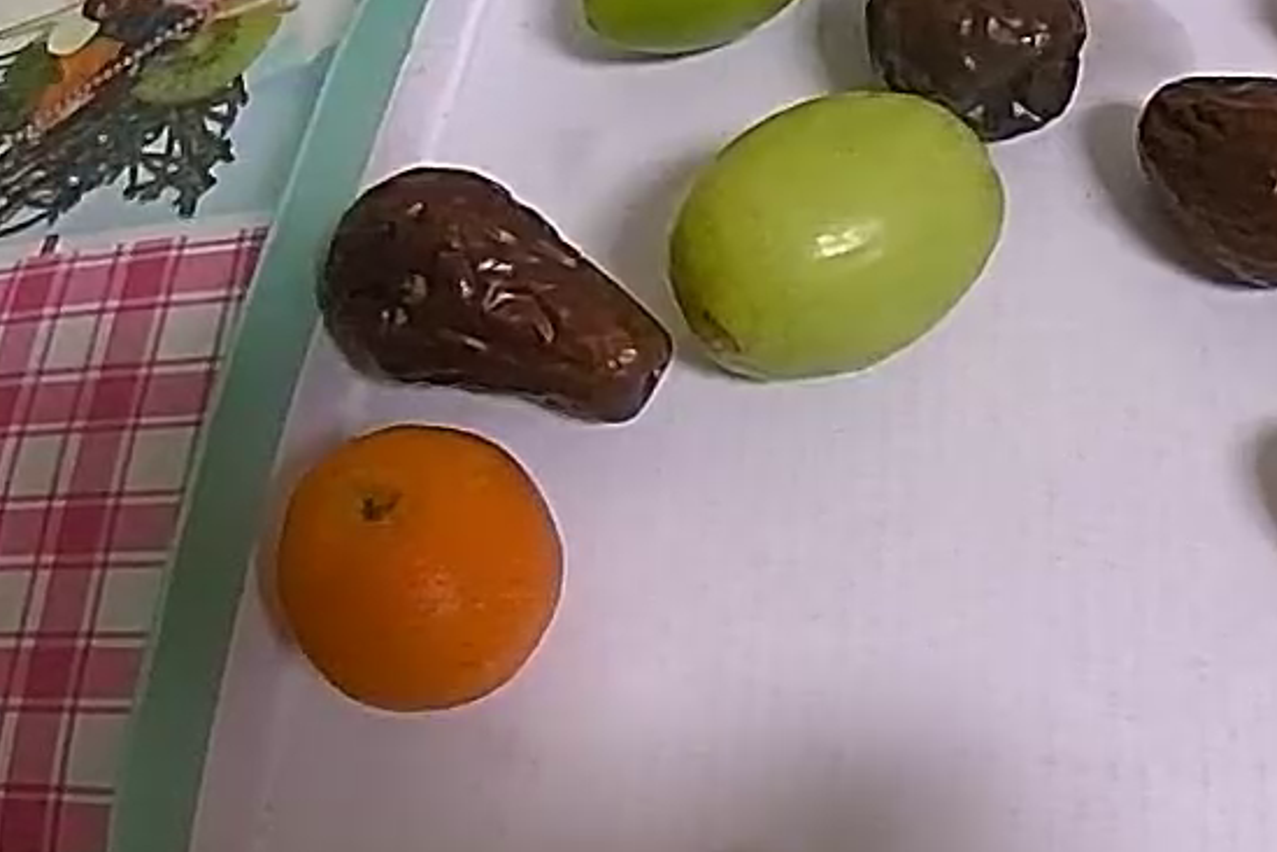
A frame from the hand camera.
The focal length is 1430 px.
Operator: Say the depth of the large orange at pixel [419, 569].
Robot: 0.177 m, roughly.
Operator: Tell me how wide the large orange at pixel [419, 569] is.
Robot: Something like 0.038 m.
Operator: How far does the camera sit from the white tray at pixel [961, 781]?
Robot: Approximately 0.190 m.
